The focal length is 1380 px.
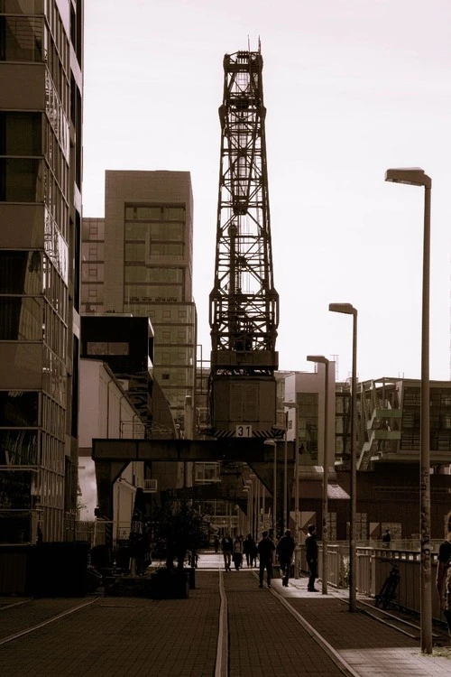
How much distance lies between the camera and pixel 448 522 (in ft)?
52.6

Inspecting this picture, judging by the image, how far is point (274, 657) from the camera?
1820cm

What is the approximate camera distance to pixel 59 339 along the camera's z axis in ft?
137

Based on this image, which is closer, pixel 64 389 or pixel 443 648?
pixel 443 648

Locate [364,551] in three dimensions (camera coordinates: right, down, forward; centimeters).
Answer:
(369, 564, 3662)

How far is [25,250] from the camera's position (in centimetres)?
3691

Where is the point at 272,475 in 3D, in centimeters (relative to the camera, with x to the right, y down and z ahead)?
(226, 652, 6612)

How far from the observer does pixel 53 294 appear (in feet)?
131

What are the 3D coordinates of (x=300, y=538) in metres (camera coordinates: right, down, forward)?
(3.49, 9.27, 64.25)

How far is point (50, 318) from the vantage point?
129ft

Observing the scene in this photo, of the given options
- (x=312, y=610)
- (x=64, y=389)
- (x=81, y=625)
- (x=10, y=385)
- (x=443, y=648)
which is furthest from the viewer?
(x=64, y=389)

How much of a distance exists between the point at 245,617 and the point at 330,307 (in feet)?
27.4

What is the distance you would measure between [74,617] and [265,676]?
11.5m

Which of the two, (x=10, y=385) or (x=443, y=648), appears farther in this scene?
(x=10, y=385)

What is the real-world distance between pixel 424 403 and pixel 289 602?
1476 centimetres

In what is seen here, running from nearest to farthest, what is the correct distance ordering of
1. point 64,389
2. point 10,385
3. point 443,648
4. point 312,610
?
point 443,648, point 312,610, point 10,385, point 64,389

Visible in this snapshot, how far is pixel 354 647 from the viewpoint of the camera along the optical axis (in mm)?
20062

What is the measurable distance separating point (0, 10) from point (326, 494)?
16301 millimetres

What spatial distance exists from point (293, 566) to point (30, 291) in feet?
76.8

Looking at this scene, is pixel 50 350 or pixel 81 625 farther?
pixel 50 350

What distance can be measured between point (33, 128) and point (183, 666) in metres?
23.3

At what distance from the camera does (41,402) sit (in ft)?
121

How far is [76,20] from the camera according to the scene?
169 ft
